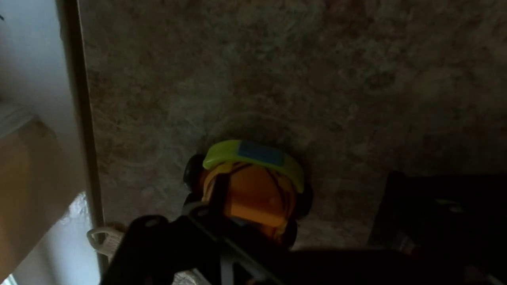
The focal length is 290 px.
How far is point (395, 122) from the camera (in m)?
0.195
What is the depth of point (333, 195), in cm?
23.9
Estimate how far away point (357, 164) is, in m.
0.218
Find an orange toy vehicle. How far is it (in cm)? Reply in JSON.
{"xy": [270, 194], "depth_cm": 18.1}
